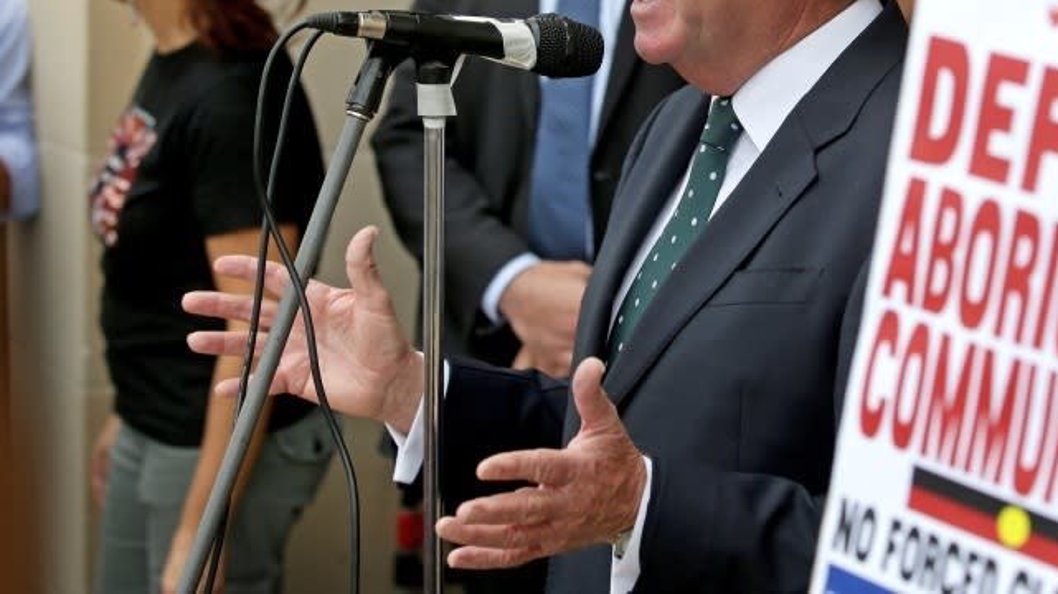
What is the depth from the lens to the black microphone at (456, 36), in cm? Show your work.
Edges: (307, 27), (599, 34)
Real size across the view ≈ 29.3 cm
Size in the image = √((599 - 307)² + (34 - 27)²) = 292 px
Focal length ≈ 3810 px
Depth = focal length · real size / size in the image = 3810 · 29.3 / 292 = 382.3 cm
